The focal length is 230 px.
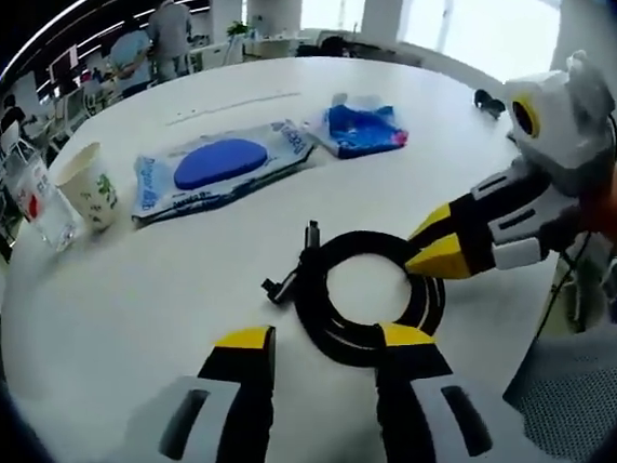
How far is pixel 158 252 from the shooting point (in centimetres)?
17.1

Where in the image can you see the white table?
(110, 298)

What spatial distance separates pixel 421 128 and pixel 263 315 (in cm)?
41.3

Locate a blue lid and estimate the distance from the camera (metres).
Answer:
(214, 166), 0.229 metres

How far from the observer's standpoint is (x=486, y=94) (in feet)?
1.960

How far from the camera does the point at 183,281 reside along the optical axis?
0.513 ft

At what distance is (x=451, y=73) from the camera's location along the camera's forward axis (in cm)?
150.0

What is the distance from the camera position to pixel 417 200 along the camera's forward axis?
8.94 inches

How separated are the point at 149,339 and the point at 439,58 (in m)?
2.673

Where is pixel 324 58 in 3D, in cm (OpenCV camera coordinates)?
(6.8, -80.9, 85.2)

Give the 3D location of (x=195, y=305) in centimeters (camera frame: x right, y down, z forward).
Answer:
(-8.3, 5.4, 14.6)

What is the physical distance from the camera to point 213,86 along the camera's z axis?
50.9 cm

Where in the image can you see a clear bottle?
[36, 202]

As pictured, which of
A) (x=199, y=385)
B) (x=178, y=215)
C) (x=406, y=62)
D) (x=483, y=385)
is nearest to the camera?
(x=199, y=385)

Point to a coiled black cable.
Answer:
(369, 293)

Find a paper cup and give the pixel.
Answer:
(90,185)

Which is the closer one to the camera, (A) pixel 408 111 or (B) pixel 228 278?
(B) pixel 228 278

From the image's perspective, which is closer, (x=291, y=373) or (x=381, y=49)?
(x=291, y=373)

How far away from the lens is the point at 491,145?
378 millimetres

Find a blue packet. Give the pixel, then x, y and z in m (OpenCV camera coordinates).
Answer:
(361,128), at (0.074, -0.146, 0.295)

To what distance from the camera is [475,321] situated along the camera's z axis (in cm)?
14.1

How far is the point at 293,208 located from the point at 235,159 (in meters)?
0.094
